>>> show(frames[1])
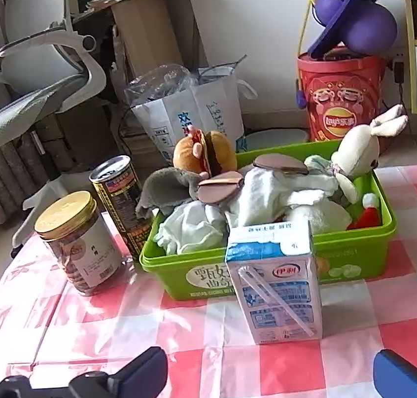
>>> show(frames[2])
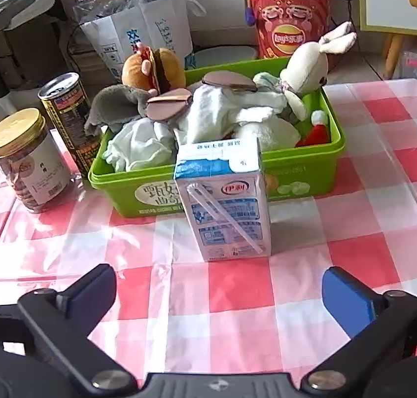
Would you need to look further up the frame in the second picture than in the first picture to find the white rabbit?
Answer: yes
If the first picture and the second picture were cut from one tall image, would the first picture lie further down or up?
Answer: up
